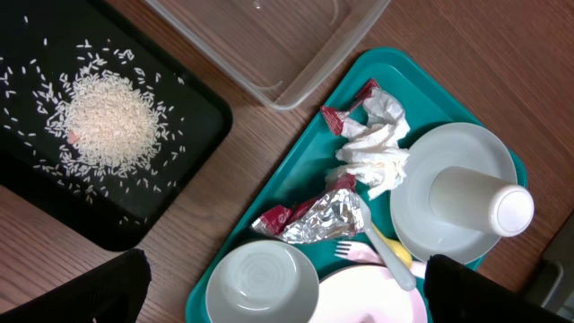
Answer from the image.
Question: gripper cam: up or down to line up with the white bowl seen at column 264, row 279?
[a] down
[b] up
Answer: a

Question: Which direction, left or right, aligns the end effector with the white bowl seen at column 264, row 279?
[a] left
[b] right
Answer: a

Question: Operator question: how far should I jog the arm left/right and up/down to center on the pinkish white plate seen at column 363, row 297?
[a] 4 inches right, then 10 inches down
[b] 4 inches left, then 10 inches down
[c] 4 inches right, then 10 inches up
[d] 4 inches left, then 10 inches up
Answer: a

